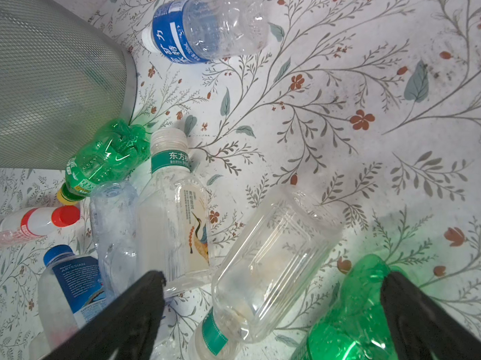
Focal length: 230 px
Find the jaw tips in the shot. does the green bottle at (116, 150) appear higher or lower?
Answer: The green bottle at (116, 150) is higher in the shot.
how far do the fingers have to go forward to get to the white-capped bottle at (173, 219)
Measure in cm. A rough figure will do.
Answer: 11 centimeters forward.
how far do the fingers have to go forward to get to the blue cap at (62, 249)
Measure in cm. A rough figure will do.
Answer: 17 centimeters forward.
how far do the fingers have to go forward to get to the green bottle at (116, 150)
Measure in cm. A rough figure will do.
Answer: 20 centimeters forward.
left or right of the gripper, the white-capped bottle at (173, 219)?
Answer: My answer: left.
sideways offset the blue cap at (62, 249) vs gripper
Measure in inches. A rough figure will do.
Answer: Maybe 12 inches left.
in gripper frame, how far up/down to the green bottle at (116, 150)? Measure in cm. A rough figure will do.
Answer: It's 4 centimeters down in the gripper's frame.
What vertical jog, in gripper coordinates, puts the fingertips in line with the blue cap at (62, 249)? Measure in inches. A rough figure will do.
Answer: Move 6 inches down.
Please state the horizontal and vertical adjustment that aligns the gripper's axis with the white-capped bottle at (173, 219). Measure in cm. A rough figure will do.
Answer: It's 10 centimeters left and 6 centimeters down.
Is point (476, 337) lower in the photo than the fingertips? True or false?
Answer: True.
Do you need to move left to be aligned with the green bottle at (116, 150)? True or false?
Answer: True.
